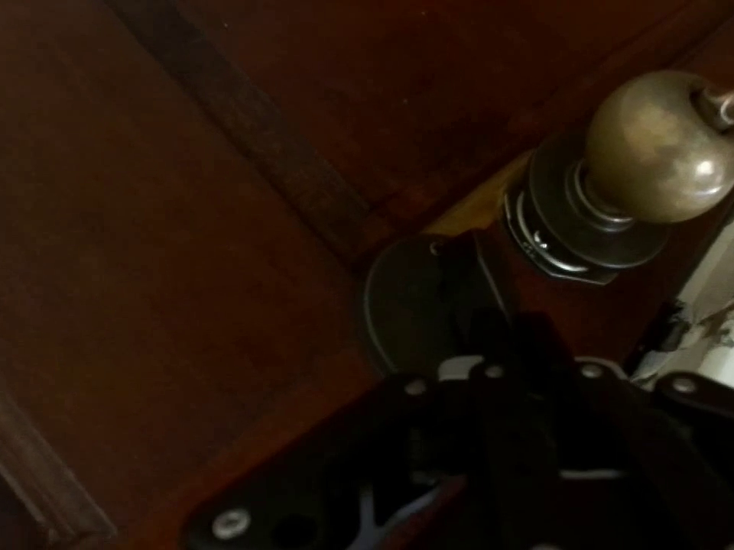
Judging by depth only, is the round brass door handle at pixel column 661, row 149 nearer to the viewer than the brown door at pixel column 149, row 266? Yes
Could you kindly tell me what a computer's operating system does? It manages the computer's hardware and lets other programs run.
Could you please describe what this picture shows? A dark robot gripper is reaching toward a reddish-brown panelled door with a round, brass-coloured knob, seen at a tilted angle.
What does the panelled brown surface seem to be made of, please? It seems to be made of wood.
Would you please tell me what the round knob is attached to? The brown panelled door
